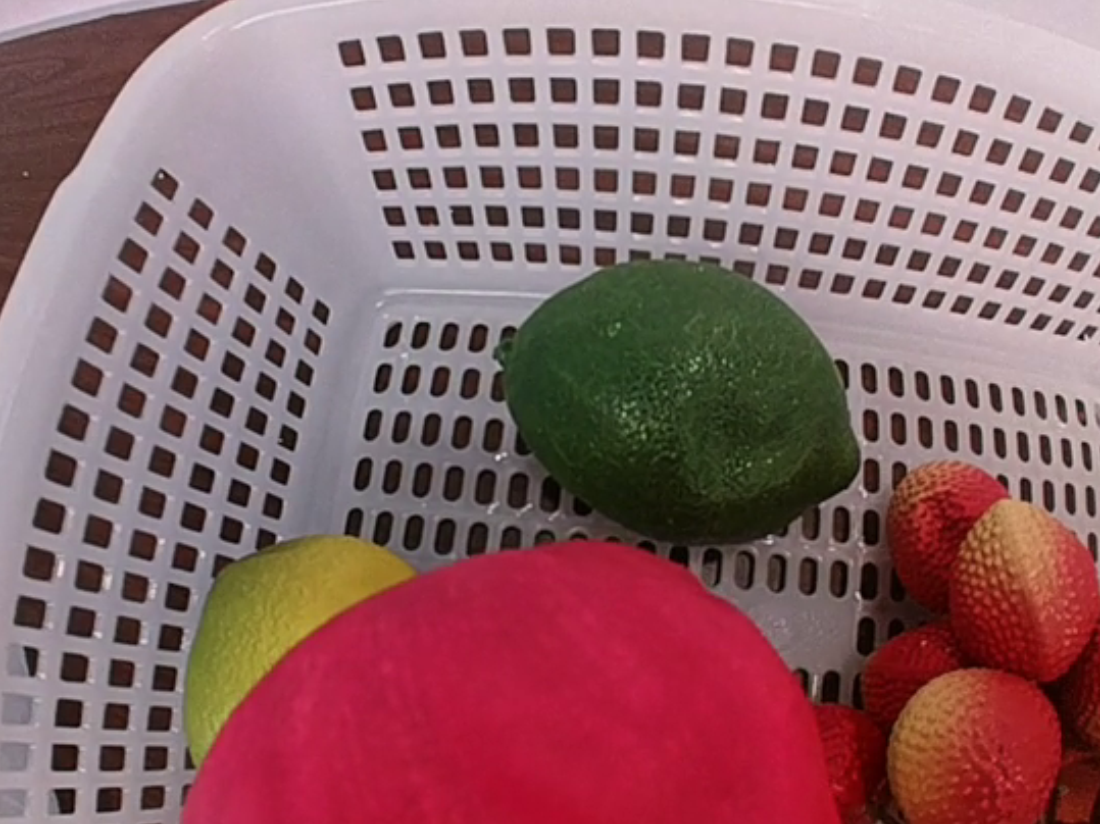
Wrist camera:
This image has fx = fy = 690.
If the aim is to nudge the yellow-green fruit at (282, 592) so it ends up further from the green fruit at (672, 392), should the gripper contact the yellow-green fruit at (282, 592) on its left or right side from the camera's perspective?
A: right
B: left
A
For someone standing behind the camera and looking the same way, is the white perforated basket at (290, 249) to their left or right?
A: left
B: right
A
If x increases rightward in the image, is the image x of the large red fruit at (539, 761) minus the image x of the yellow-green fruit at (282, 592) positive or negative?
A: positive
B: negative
A
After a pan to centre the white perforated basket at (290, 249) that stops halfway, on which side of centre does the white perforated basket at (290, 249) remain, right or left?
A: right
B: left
B
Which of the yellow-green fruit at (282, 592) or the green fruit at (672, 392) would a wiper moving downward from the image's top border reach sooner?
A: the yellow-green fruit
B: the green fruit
B
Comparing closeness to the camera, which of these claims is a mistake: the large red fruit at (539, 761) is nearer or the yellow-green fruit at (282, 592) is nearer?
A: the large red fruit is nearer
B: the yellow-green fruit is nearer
B
